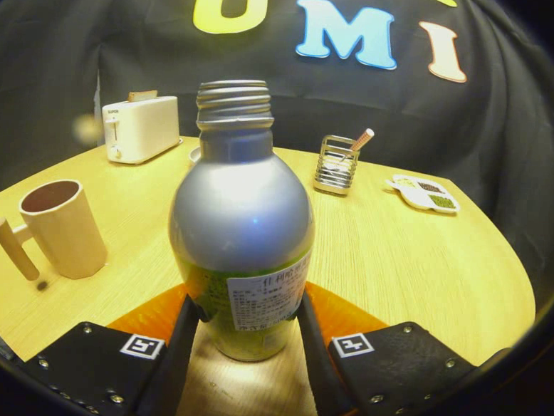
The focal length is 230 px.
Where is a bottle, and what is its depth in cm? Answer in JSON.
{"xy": [240, 216], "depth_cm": 7.4}
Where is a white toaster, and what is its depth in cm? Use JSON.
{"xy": [139, 121], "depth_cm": 47.0}
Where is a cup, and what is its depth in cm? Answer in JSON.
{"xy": [60, 224], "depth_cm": 16.4}
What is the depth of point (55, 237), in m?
0.167
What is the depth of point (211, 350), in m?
0.143
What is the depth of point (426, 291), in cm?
18.2
